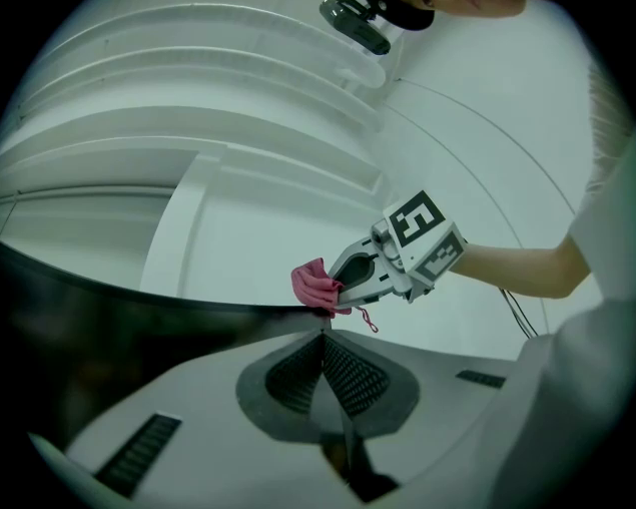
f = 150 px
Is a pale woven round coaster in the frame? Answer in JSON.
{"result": false}
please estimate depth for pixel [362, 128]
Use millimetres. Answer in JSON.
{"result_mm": 936}
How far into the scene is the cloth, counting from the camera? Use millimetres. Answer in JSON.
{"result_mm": 197}
